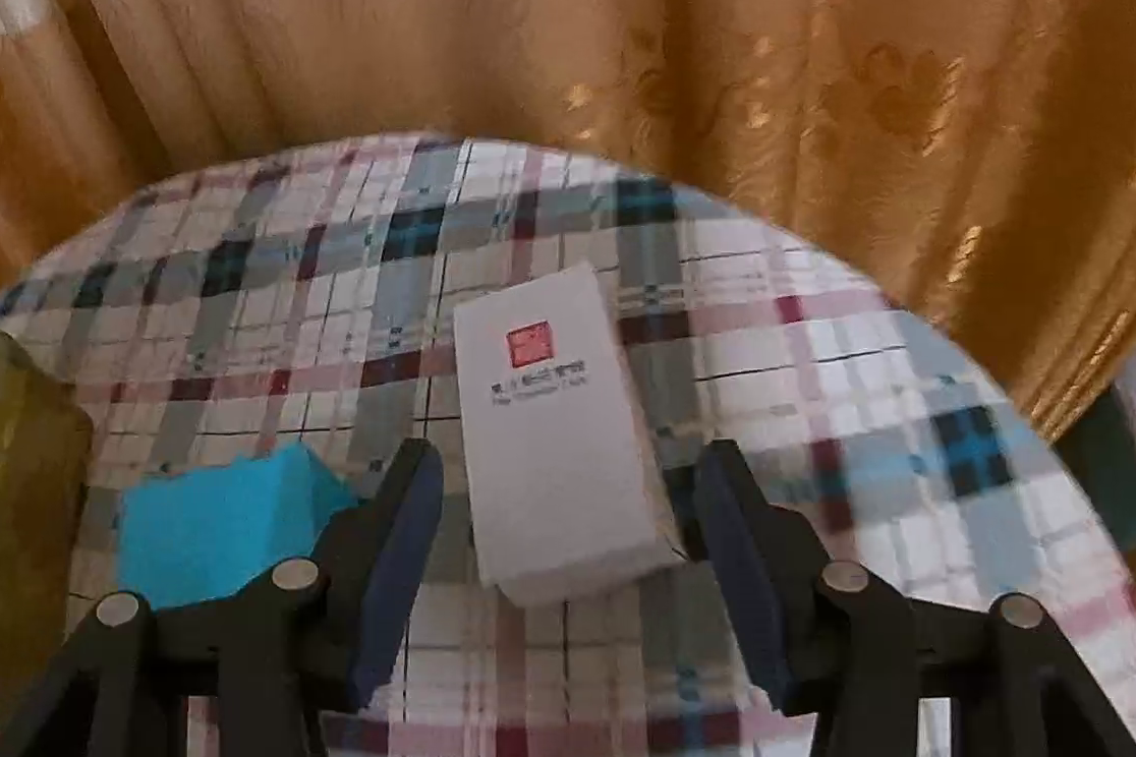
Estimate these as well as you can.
Can I get the width of the white box, in inches? About 1.7 inches across.
Find the real distance, not the image one, between the teal brick at [223, 533] and the plaid tablecloth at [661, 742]. In inches, please. Best guess: 4.4 inches.
Give me the depth of the teal brick. In inches, please. That's 5.0 inches.
